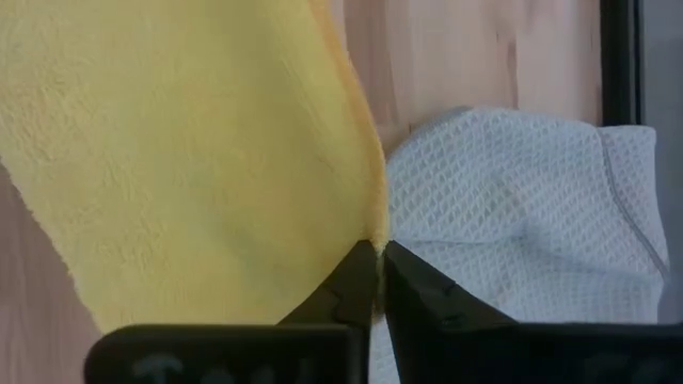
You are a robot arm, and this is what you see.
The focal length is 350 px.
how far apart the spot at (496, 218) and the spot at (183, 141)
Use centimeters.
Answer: roughly 18.7 cm
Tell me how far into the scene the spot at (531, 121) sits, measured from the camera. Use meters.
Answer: roughly 0.222 m
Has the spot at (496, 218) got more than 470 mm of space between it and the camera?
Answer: nope
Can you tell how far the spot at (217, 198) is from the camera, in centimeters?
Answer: roughly 15.3 cm
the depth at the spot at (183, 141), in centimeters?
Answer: roughly 15.1 cm
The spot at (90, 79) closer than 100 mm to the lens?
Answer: nope
